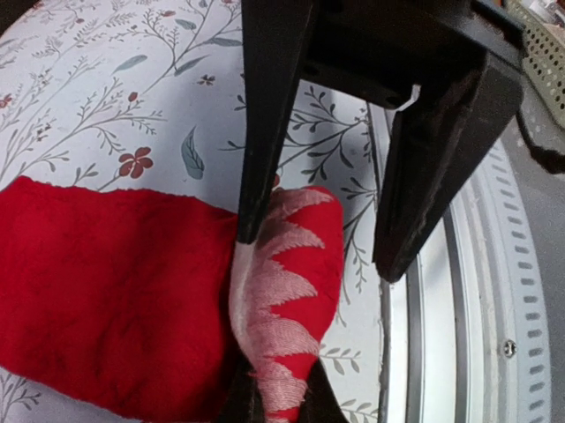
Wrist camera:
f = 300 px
| camera depth of point <425, 231> (cm) | 8 |
| point <344, 201>–point <39, 260> distance (cm) | 14 |
| Euclidean point <438, 37>–point <89, 121> (cm) | 16 |
